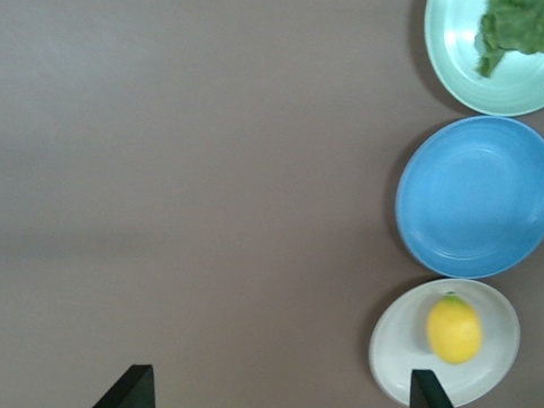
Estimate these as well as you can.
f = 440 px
[request] Sweeping sideways from the photo's centre, which direction gets you to the edge without ever passing the blue plate near (480, 187), left or right?
[reply] left
[request] Is the lemon inside a full-height crop that spans from the image's left edge to the gripper?
[reply] no
